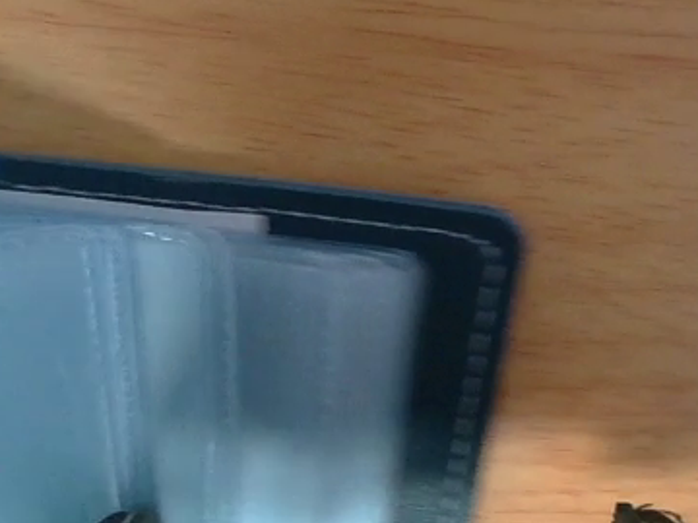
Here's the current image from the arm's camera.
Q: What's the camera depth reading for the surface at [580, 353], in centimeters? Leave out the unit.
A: 9.7
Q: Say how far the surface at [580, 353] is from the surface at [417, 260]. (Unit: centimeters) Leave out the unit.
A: 2.5
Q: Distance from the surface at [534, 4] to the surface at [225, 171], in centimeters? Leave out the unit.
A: 3.8
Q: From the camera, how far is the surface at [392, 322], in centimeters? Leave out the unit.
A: 9.4
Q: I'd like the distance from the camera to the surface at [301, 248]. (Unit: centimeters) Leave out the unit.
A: 9.0
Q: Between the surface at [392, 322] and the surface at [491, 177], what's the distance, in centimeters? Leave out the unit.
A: 2.2
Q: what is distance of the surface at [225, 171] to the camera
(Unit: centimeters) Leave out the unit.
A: 8.7
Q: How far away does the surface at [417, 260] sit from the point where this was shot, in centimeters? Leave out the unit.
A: 9.1
